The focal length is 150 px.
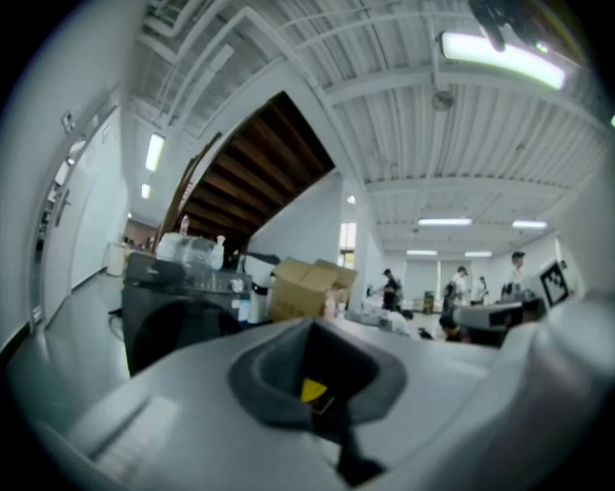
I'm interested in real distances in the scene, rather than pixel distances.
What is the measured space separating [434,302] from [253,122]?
25.621ft

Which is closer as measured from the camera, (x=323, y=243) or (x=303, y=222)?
(x=323, y=243)

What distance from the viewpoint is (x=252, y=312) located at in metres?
1.523

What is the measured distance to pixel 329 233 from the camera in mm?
1927

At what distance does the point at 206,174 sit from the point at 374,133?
202.0 cm

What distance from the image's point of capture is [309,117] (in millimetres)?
1169

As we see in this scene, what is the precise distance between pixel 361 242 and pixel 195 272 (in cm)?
251.7

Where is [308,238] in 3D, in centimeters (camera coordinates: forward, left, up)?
(205.9, -2.1, 10.3)

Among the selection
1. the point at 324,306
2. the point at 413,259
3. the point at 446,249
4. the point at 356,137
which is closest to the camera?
the point at 324,306

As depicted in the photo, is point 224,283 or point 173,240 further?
point 173,240

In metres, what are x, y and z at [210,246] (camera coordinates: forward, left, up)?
(1.347, 0.992, -0.014)

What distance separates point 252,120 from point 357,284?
8.805ft

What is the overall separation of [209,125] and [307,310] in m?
2.232

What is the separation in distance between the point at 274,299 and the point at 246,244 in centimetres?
176.0

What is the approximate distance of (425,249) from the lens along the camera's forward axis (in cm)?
443.1

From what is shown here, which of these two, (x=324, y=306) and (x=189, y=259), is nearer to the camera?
(x=324, y=306)

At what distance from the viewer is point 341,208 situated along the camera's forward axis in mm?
1918

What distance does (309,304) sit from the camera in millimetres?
1058

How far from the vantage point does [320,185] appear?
2.155m

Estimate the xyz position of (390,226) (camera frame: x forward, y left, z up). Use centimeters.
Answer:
(395.7, -242.7, 56.5)

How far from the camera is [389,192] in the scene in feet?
7.338

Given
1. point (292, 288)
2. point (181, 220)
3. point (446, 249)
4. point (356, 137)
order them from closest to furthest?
point (292, 288) → point (356, 137) → point (181, 220) → point (446, 249)

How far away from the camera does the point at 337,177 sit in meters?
2.049
